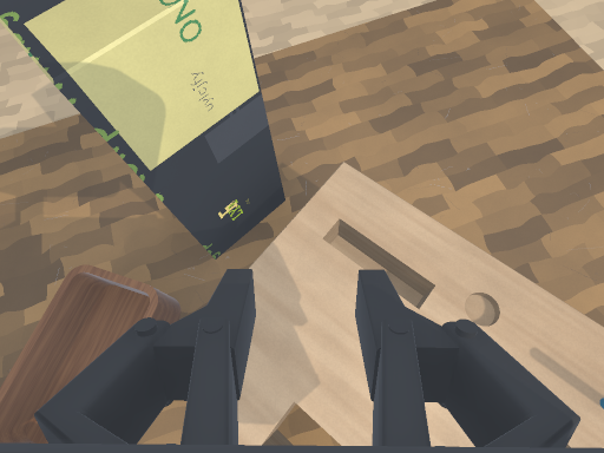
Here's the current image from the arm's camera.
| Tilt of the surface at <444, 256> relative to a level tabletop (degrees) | 0 |
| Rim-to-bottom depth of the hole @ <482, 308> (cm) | 0.5 |
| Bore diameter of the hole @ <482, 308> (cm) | 1.4 |
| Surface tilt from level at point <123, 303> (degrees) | 0 |
